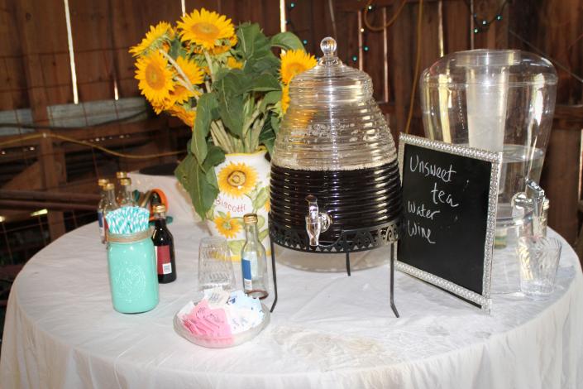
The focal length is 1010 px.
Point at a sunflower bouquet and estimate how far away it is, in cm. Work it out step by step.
Location: (217, 89)
Edge pixels: (203, 218), (219, 15)
Apparent size = √((219 - 203)² + (218 - 15)²) = 204 px
Physical size ≈ 37.4 cm
Distance = focal length × physical size / apparent size = 1010 × 37.4 / 204 = 185.2 cm
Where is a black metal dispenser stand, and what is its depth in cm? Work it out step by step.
Location: (338, 247)
Edge pixels: (270, 243), (394, 248)
Apparent size = √((394 - 270)² + (248 - 243)²) = 124 px
Physical size ≈ 20.1 cm
Distance = focal length × physical size / apparent size = 1010 × 20.1 / 124 = 163.7 cm
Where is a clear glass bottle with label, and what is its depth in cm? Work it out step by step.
Location: (254, 261)
Edge pixels: (249, 213), (257, 297)
Apparent size = √((257 - 249)² + (297 - 213)²) = 84 px
Physical size ≈ 14.6 cm
Distance = focal length × physical size / apparent size = 1010 × 14.6 / 84 = 175.5 cm
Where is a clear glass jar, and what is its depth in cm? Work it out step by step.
Location: (493, 111)
Edge pixels: (456, 53), (537, 180)
Apparent size = √((537 - 456)² + (180 - 53)²) = 151 px
Physical size ≈ 28.7 cm
Distance = focal length × physical size / apparent size = 1010 × 28.7 / 151 = 192.0 cm
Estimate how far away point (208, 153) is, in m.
1.854
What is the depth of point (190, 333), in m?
1.555
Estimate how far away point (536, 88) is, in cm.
191.4
